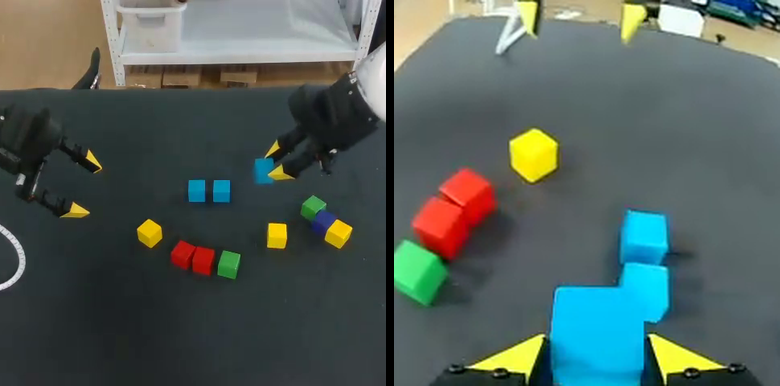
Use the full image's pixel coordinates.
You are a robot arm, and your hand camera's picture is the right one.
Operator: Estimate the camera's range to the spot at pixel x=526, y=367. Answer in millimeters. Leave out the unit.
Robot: 82
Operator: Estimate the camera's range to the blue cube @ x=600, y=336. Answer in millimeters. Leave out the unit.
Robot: 100
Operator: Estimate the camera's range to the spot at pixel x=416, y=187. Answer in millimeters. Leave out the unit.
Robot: 294
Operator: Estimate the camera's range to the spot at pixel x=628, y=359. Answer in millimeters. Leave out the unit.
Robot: 95
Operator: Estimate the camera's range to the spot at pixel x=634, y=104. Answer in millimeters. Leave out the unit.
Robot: 414
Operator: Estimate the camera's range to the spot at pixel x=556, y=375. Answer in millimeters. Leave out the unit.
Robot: 95
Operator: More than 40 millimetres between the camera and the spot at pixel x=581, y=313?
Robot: yes
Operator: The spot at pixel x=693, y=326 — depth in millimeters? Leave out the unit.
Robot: 228
